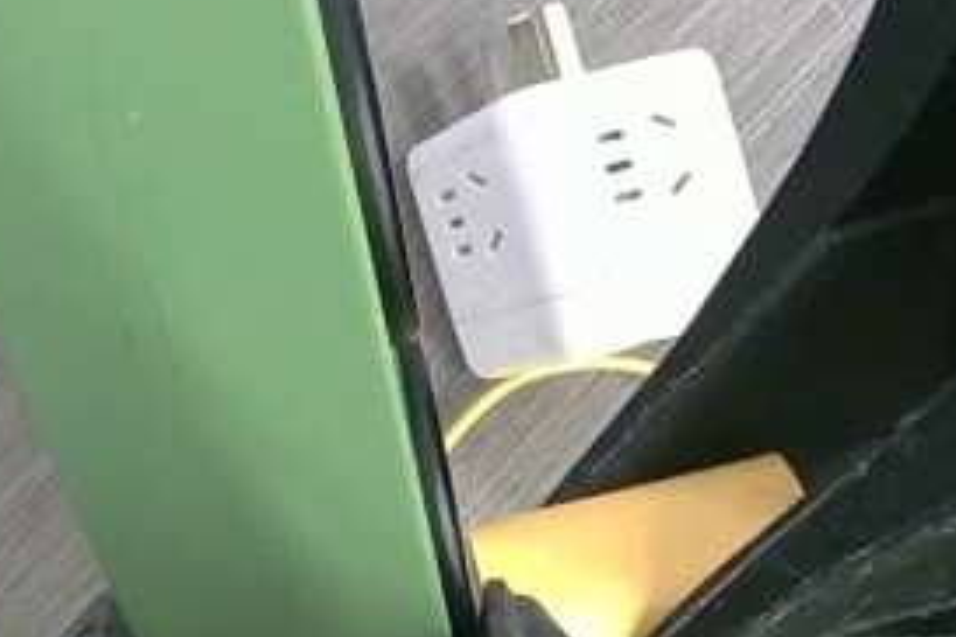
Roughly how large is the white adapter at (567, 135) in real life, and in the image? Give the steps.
Physical size ≈ 7.8 cm
Endpoints: (532, 14), (628, 347)
Size in pixels = √((628 − 532)² + (347 − 14)²) = 347 px
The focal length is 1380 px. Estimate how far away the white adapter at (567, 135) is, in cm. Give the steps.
Distance = focal length × physical size ÷ size in pixels = 1380 × 7.8 ÷ 347 = 31.0 cm
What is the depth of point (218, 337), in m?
0.101
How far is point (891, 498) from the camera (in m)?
0.140
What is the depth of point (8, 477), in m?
0.290
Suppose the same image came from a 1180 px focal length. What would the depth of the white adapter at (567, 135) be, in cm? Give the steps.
Distance = focal length × physical size ÷ size in pixels = 1180 × 7.8 ÷ 347 = 26.5 cm
